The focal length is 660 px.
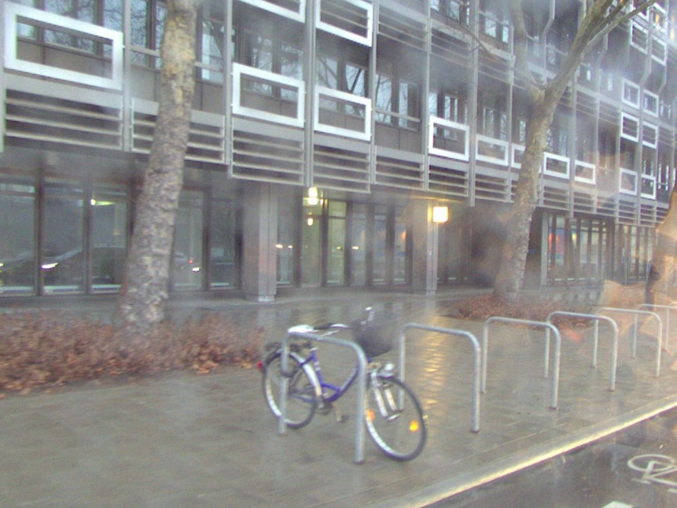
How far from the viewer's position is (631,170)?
105ft

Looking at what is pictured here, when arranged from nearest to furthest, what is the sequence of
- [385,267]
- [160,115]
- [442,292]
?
[160,115] → [442,292] → [385,267]

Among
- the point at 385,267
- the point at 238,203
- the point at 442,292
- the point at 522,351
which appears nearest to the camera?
the point at 522,351

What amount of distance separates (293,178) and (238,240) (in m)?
4.67

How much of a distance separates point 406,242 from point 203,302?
45.2 ft

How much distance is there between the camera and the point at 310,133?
16.2 meters

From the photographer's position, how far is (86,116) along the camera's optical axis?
1315cm

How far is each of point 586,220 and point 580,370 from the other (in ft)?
82.9

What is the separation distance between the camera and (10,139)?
12023mm

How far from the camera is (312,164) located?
1628cm

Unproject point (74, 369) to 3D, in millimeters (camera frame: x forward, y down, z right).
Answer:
(6941, 1211, -2871)

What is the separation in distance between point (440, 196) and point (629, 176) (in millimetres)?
16272

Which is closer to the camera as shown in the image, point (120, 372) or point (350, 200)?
point (120, 372)

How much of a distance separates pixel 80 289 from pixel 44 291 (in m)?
0.90

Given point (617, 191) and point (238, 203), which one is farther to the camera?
point (617, 191)

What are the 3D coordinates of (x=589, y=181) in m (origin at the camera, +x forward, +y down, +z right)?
(30.67, -3.16, 11.33)

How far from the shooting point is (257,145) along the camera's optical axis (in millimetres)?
16470

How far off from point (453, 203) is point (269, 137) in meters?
11.2

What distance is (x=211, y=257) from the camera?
1917cm

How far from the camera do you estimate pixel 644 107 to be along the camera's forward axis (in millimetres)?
32637

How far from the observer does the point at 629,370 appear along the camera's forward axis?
928cm

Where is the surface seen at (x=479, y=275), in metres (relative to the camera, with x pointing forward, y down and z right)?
(29.75, 0.94, 6.26)

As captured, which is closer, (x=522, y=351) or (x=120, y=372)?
(x=120, y=372)
